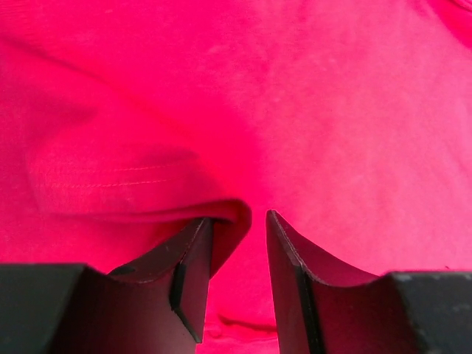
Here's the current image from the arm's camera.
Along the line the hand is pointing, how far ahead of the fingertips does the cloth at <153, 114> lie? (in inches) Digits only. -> 1.4
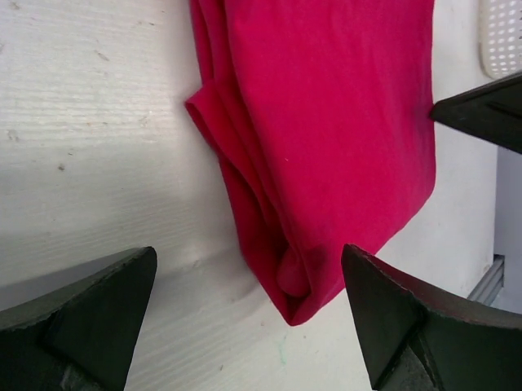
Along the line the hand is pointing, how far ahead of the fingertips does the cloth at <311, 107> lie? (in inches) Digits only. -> 2.5
